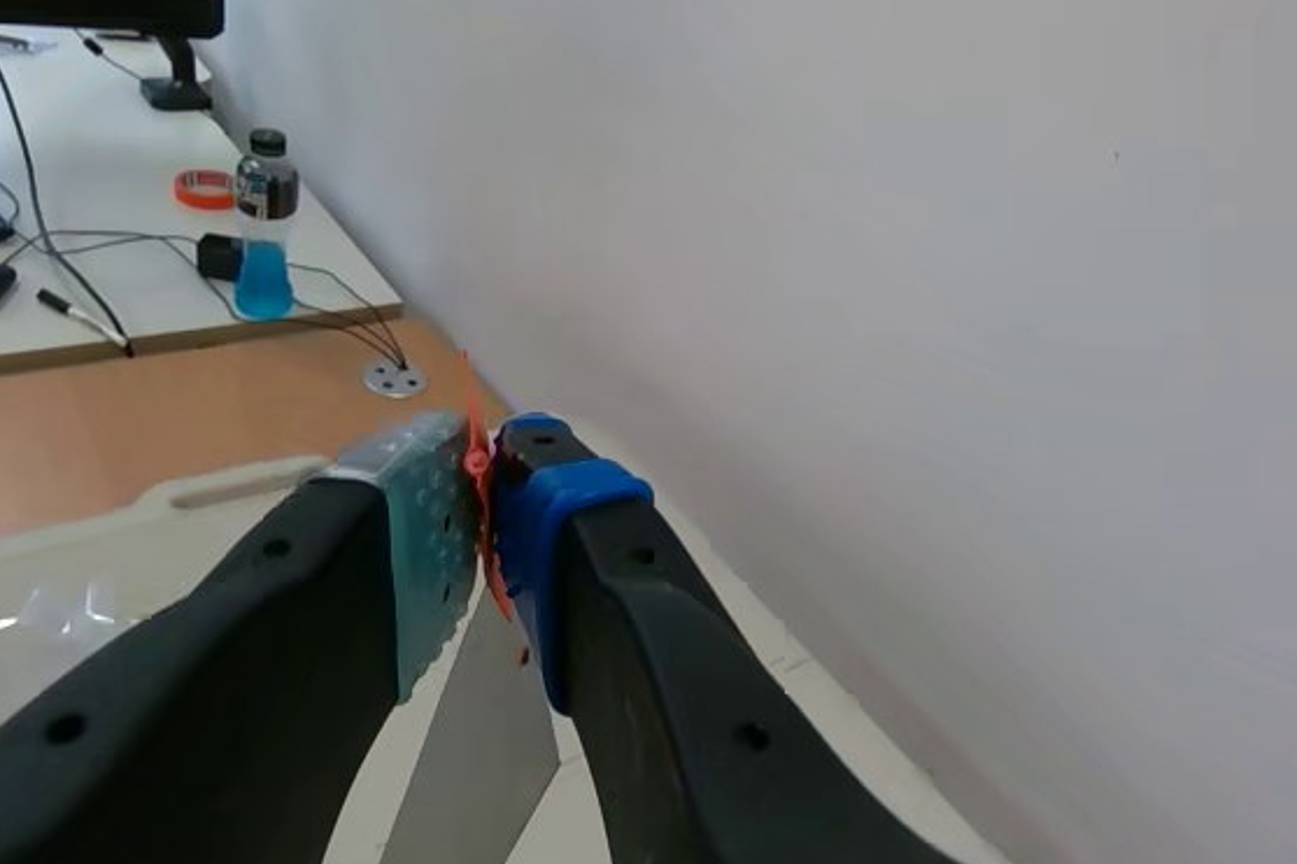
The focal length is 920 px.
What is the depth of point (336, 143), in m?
1.31
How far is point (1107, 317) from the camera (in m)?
0.53
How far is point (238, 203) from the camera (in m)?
1.03
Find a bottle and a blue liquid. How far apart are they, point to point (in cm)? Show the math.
Bottle: pixel (268, 187), depth ≈ 100.7 cm
Blue liquid: pixel (264, 292), depth ≈ 110.3 cm
Gap across the image ≈ 10.9 cm
Depth gap = 110.3 - 100.7 = 9.6 cm
Straight-line distance = √(gap across the image² + depth gap²) = √(10.9² + 9.6²) = 14.5 cm
